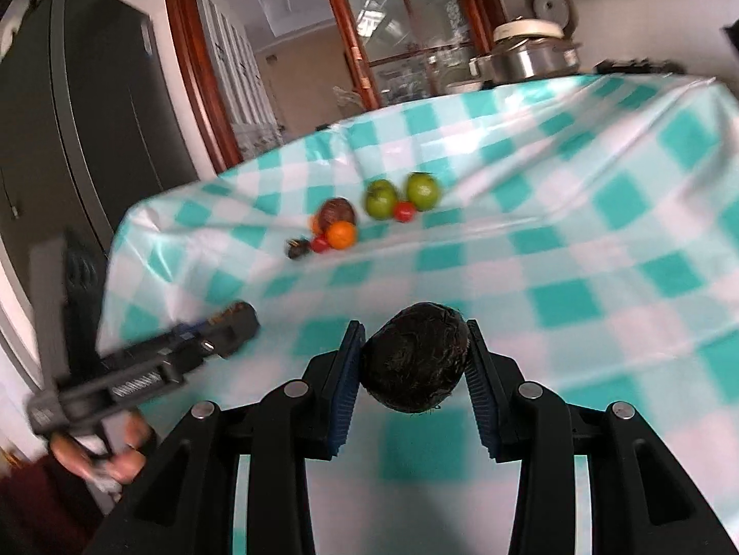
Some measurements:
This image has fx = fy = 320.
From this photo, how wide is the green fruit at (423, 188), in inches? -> 2.0 inches
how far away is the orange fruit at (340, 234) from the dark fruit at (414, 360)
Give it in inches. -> 14.3 inches
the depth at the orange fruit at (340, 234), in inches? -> 17.3 inches
